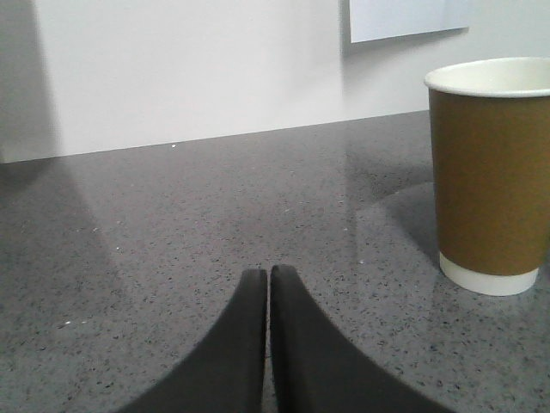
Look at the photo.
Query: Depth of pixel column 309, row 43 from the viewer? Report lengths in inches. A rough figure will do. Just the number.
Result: 24
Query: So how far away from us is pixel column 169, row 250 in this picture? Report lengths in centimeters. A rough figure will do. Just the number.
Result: 34
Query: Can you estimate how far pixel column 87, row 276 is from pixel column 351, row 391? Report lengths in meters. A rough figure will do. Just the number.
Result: 0.29
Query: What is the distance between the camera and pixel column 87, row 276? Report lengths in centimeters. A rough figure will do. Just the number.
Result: 32
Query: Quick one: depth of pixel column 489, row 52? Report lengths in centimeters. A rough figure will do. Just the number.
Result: 63
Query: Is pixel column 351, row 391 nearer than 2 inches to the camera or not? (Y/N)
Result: N.
